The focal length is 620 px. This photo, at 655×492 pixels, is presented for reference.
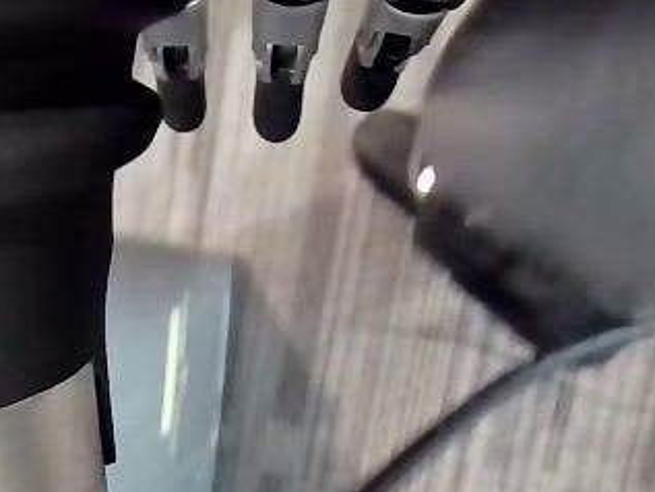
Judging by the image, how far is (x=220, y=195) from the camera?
2.002 feet

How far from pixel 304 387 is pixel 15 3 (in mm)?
569

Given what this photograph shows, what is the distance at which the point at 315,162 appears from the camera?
601 millimetres

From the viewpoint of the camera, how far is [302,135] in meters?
0.604

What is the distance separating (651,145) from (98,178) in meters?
0.133

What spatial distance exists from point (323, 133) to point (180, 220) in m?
0.163

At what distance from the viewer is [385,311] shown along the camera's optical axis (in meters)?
0.587

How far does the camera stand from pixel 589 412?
571 millimetres

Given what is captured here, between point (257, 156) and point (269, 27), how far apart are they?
1.547ft

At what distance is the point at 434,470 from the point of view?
1.902 feet

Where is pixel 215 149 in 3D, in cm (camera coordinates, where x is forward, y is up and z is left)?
(61.3, 9.6, 11.2)

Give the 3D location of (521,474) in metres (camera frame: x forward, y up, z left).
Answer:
(0.573, -0.197, -0.163)

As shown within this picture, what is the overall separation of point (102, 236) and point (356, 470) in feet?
1.853

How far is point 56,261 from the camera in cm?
5.8

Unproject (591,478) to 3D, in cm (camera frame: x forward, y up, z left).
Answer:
(56.9, -19.6, -21.7)

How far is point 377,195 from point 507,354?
0.587 ft

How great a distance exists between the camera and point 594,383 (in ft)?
1.874

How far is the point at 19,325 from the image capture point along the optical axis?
58 mm
